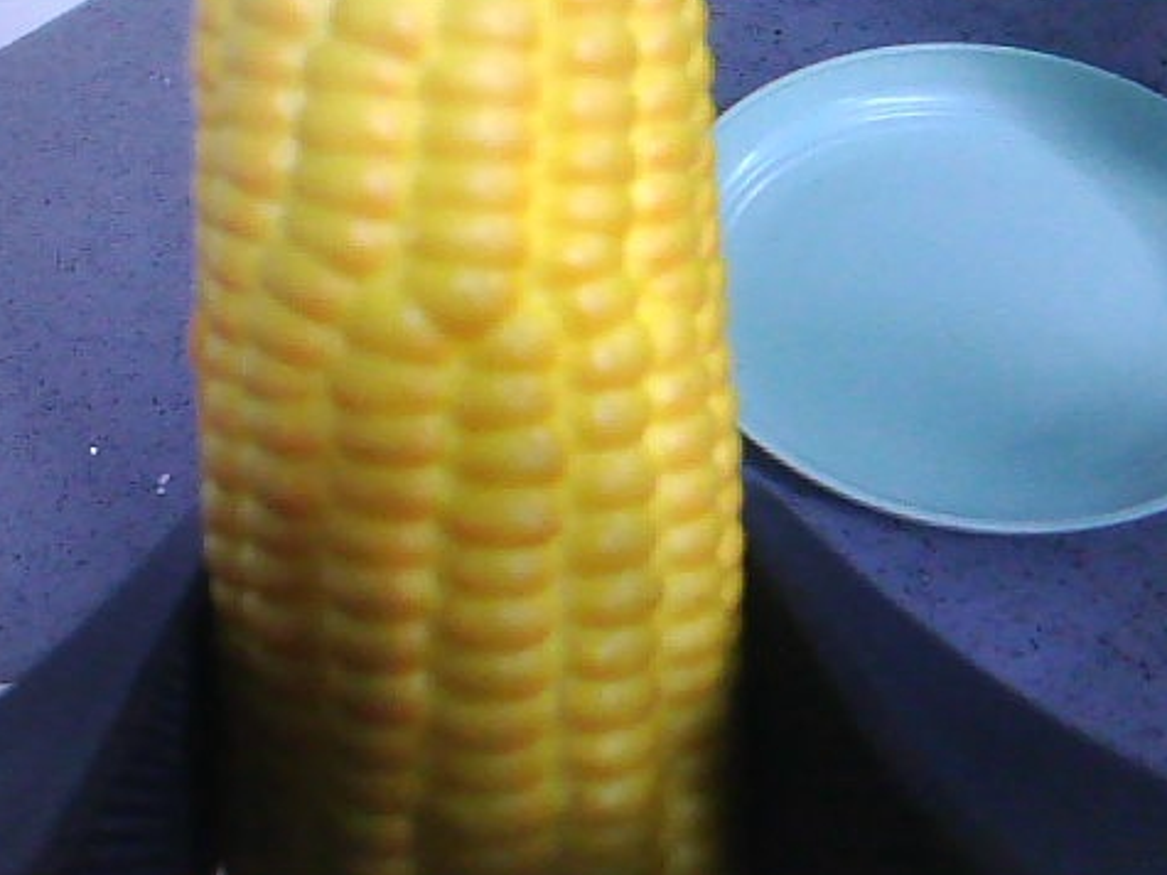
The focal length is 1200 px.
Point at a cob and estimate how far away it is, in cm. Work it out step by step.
Location: (472, 537)
Endpoints: (195, 317), (723, 317)
Apparent size = 723 - 195 = 528 px
Actual size ≈ 4.2 cm
Distance from the camera = focal length · actual size / apparent size = 1200 · 4.2 / 528 = 9.5 cm
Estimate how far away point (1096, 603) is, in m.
0.342
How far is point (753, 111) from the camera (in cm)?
44.7
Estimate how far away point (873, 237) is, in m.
0.425
